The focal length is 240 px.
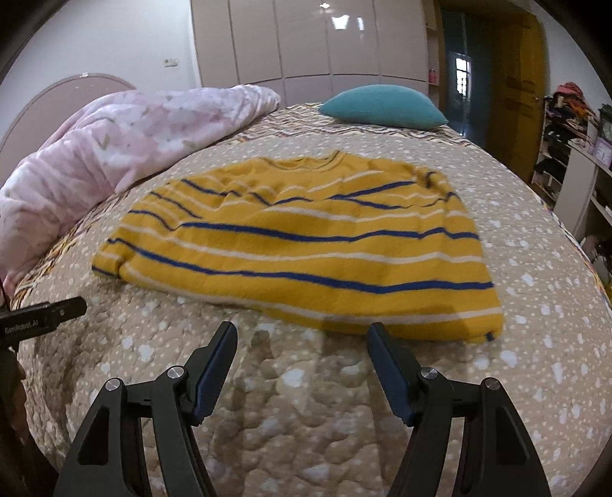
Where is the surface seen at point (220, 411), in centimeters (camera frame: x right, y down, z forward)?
(-4.6, 8.4, 10.7)

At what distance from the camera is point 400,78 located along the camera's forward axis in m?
1.390

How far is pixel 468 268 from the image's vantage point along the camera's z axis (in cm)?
13.1

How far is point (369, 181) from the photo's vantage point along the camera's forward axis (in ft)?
0.692

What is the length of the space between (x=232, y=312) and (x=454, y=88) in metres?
3.403

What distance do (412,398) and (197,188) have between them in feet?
0.972

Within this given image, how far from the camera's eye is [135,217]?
0.682 feet

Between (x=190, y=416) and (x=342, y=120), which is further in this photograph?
(x=342, y=120)

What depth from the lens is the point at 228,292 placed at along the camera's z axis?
14.1cm

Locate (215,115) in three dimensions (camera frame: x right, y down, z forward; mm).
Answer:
(-290, -497, 638)

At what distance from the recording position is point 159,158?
494 millimetres

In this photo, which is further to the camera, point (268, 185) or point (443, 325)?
point (268, 185)

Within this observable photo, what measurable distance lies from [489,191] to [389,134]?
0.372m

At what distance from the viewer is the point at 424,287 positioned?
0.127m

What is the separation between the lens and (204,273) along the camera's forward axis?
151mm

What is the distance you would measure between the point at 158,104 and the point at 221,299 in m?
0.685

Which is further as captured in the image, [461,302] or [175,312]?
[175,312]

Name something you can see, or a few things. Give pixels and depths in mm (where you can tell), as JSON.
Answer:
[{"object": "yellow striped sweater", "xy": [302, 245], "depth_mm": 163}, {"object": "bunched pink floral blanket", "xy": [126, 142], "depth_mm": 419}, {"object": "tan quilted bedspread", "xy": [536, 306]}, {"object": "teal pillow", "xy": [383, 105], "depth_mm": 581}]
